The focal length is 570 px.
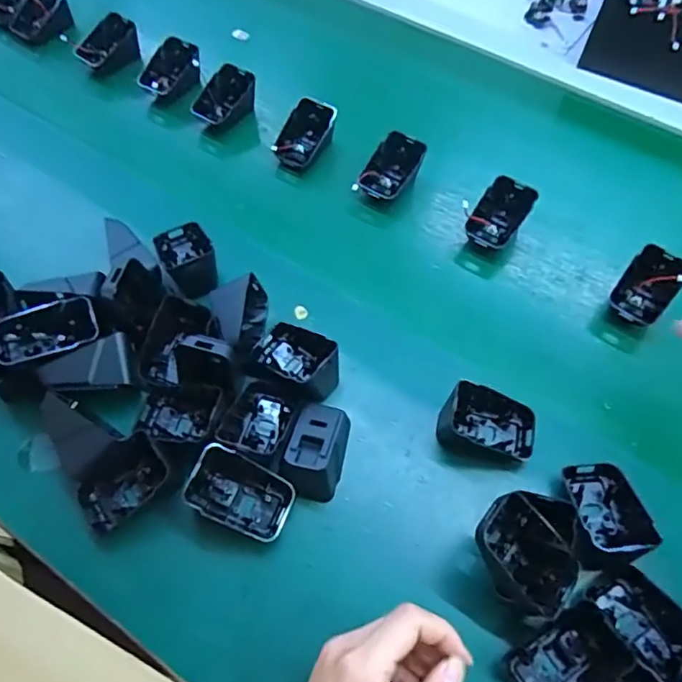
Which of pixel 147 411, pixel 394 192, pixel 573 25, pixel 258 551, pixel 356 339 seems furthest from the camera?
pixel 573 25

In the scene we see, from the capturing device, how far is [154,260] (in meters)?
0.47

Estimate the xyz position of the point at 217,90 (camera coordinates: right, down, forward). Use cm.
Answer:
(-12.9, -26.1, 60.4)

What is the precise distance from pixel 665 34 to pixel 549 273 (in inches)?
11.84

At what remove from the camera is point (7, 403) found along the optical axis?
0.43 metres

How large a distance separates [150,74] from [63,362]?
14.09 inches

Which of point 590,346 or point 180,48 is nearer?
point 590,346

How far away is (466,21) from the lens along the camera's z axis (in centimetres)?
76.8

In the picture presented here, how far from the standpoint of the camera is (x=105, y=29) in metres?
0.63

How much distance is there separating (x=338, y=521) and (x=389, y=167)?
0.35 m

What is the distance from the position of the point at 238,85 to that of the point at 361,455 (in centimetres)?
41.5

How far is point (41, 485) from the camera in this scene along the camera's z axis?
0.41 meters

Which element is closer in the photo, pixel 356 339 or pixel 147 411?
pixel 147 411

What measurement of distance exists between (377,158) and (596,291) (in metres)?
0.24

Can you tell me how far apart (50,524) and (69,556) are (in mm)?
30

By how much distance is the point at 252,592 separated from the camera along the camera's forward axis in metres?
0.38

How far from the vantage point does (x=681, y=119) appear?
0.65 metres

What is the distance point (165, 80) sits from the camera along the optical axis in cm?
63.0

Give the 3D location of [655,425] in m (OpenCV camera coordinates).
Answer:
(0.248, 0.067, 0.452)

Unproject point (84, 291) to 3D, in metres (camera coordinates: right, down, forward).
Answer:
(-0.199, -0.038, 0.447)

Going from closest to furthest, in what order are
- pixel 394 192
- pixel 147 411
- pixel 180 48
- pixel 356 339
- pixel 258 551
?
1. pixel 258 551
2. pixel 147 411
3. pixel 356 339
4. pixel 394 192
5. pixel 180 48

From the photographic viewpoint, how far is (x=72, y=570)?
1.244 feet

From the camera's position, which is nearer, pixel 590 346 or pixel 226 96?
pixel 590 346
